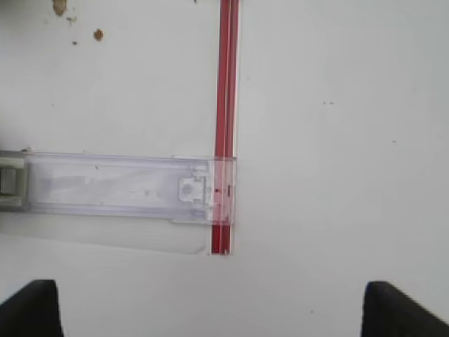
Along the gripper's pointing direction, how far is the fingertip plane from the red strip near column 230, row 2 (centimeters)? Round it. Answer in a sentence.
The approach depth from the fingertips to the red strip near column 230, row 2 is about 19 centimeters.
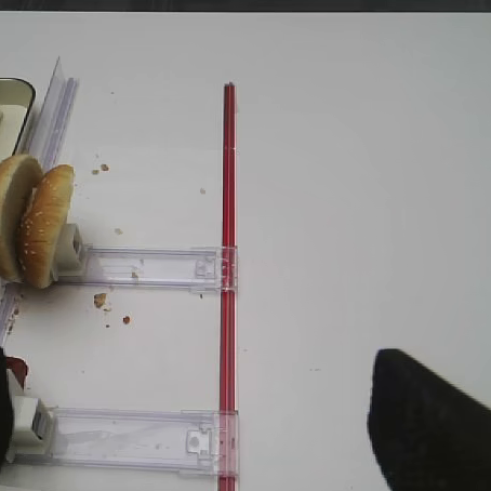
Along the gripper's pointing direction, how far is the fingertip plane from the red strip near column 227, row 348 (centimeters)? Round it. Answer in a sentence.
The approach depth from the fingertips to the red strip near column 227, row 348 is about 22 centimeters.
